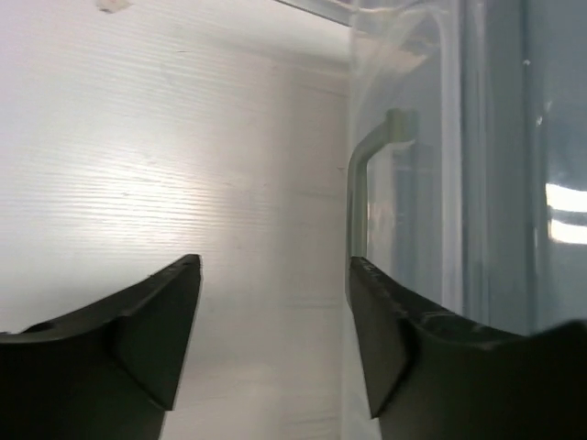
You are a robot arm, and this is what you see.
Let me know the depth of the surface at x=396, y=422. The depth is 8.9cm.
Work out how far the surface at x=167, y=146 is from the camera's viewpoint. About 31.8cm.
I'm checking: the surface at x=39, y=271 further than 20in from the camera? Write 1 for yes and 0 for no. 0
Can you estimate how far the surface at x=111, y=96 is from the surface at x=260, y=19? It comes to 16.8cm.
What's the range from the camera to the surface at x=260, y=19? I'd say 36.1cm.
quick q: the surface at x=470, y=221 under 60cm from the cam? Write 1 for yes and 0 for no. 1
